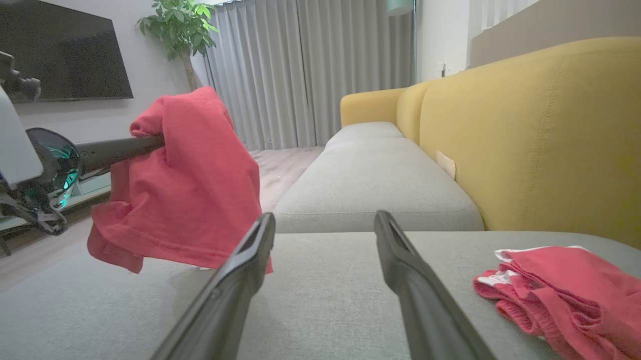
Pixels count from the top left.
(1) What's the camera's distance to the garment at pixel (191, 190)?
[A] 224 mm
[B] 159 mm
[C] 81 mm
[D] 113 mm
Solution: [A]
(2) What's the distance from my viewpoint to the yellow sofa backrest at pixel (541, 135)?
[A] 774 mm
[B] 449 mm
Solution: [B]
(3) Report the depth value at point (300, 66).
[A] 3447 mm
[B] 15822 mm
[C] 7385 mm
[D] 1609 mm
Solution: [A]
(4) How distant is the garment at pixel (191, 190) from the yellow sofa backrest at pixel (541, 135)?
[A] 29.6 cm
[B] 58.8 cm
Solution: [B]
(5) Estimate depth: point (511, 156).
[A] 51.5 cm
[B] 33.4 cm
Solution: [A]
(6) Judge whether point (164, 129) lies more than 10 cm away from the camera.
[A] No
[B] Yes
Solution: [B]
